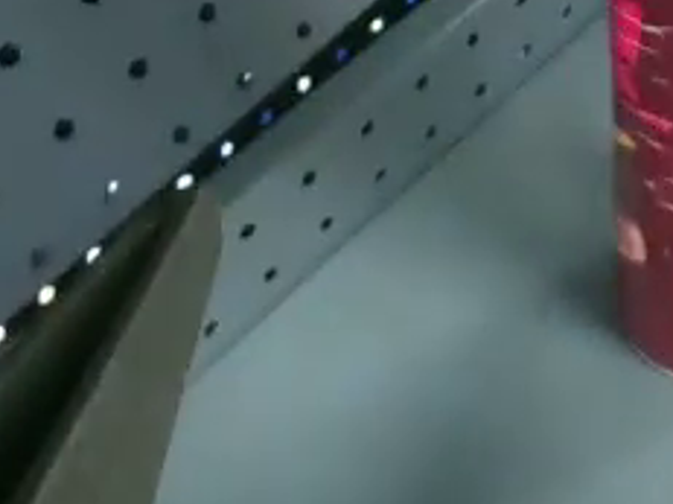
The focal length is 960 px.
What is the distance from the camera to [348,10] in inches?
12.18

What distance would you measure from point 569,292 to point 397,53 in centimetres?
9.6

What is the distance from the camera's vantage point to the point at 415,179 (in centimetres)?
34.4

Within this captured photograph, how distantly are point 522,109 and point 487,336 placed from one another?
0.10m

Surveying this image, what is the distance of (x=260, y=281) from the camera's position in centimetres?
31.9

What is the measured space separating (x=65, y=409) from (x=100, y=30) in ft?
0.61

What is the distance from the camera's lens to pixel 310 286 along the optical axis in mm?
338

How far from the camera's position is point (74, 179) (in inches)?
10.93

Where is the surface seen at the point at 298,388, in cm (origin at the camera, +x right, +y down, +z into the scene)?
(-1.1, 4.4, 31.6)

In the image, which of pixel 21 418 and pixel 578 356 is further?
pixel 578 356

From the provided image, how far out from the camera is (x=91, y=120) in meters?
0.27

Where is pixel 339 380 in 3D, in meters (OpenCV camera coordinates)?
(0.002, 0.041, 0.314)

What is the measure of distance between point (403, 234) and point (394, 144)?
0.03 m

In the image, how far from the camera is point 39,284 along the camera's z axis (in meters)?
0.28

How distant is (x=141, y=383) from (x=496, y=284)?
221mm

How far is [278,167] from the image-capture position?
0.30 meters

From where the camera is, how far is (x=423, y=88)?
1.061 feet

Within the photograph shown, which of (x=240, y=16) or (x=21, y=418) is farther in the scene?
(x=240, y=16)

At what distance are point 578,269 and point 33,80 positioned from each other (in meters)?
0.17

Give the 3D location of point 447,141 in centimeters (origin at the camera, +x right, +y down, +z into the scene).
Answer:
(4.1, -4.0, 34.5)
